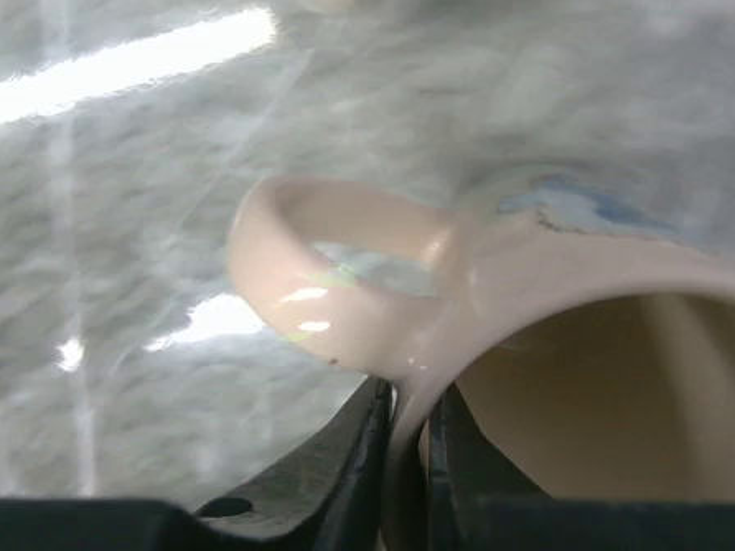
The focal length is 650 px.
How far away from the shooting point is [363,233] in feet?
0.58

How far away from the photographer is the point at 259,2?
0.22 meters

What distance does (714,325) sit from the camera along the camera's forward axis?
144 mm

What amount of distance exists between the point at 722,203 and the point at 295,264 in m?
0.18

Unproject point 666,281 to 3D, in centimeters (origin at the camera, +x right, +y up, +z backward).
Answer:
(4.8, -0.1, -9.9)

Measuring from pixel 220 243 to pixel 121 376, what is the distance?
0.07 meters

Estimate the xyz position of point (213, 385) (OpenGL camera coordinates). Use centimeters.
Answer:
(-6.2, -4.5, -27.0)

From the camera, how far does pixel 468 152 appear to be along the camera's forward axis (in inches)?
9.07

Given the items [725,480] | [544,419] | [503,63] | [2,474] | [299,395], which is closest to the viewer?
[725,480]

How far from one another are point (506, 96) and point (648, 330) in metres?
0.10

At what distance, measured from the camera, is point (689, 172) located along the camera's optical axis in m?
0.23

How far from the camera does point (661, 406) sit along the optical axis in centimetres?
15.7

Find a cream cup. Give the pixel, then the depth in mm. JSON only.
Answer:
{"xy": [635, 355], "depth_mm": 169}

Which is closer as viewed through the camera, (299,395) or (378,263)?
(378,263)

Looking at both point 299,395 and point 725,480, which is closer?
point 725,480

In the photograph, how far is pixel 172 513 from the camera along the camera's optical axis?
3.6 centimetres

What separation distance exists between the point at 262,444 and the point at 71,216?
11.6cm

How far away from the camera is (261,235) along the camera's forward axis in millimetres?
128
